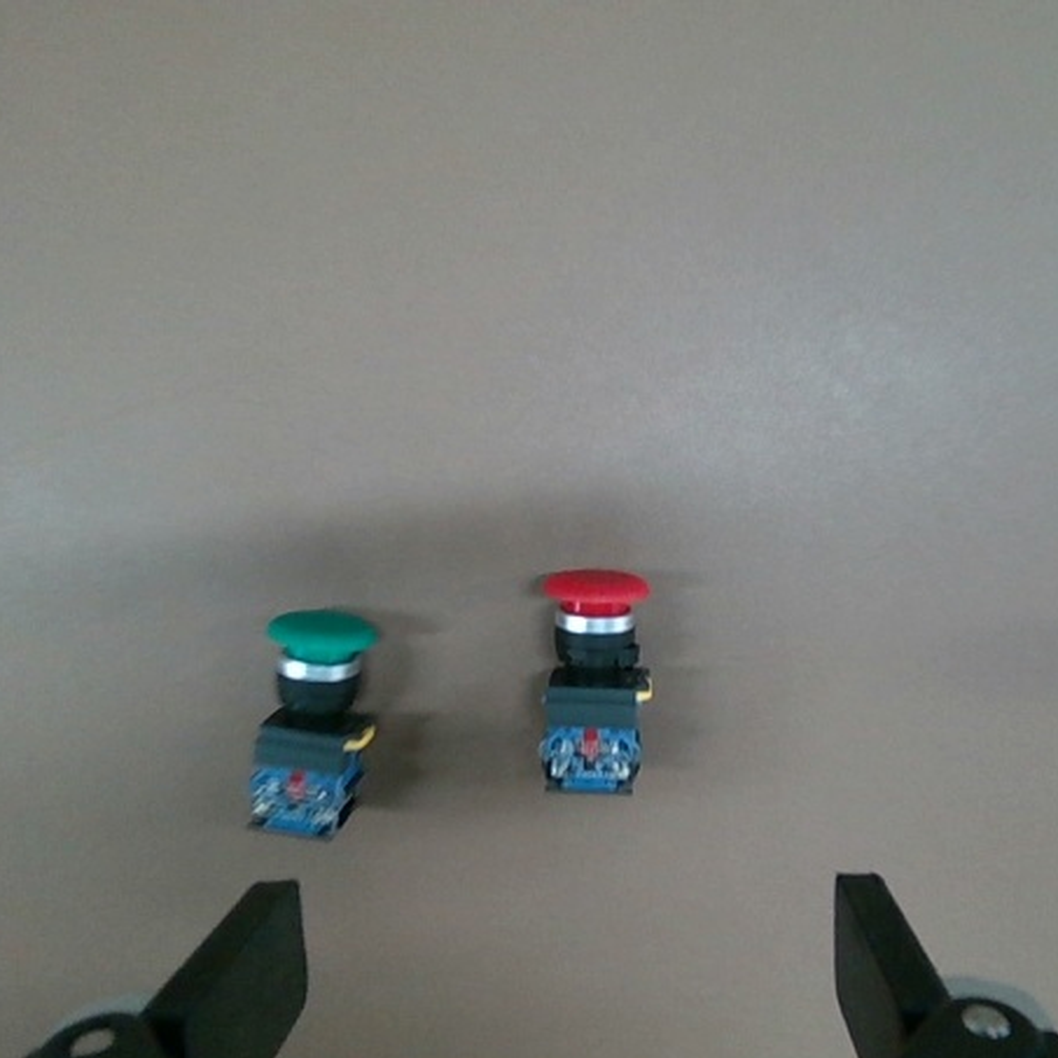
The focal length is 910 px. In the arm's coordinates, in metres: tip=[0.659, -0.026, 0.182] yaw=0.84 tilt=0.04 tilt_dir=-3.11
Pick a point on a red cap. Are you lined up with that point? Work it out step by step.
Red cap: at (594, 594)
Where the gripper would land: (607, 690)
Offset right in the picture ≈ -0.004 m
Offset up in the picture ≈ 0.035 m
Picture right, in the arm's axes = (cos(yaw), sin(yaw)) = (cos(0.84), sin(0.84)) = (0.667, 0.745)
Picture up, in the arm's axes = (-sin(yaw), cos(yaw)) = (-0.745, 0.667)
Move = offset right × picture right + offset up × picture up = -0.004 × (0.667, 0.745) + 0.035 × (-0.745, 0.667) = (-0.029, 0.020) m
New position = tip + move = (0.659, -0.026) + (-0.029, 0.020) = (0.630, -0.006) m
Length of the move = √((-0.029)² + 0.020²) = 0.035 m
Lined up (within 0.02 m)? 0.035 ≥ 0.02, so no
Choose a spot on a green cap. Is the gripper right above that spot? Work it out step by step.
Green cap: at (330, 636)
Where the gripper would land: (607, 690)
Offset right in the picture ≈ -0.101 m
Offset up in the picture ≈ 0.021 m
Picture right, in the arm's axes = (cos(yaw), sin(yaw)) = (cos(0.84), sin(0.84)) = (0.667, 0.745)
Picture up, in the arm's axes = (-sin(yaw), cos(yaw)) = (-0.745, 0.667)
Move = offset right × picture right + offset up × picture up = -0.101 × (0.667, 0.745) + 0.021 × (-0.745, 0.667) = (-0.083, -0.061) m
New position = tip + move = (0.659, -0.026) + (-0.083, -0.061) = (0.576, -0.087) m
Length of the move = √((-0.083)² + (-0.061)²) = 0.103 m
Lined up (within 0.02 m)? 0.103 ≥ 0.02, so no
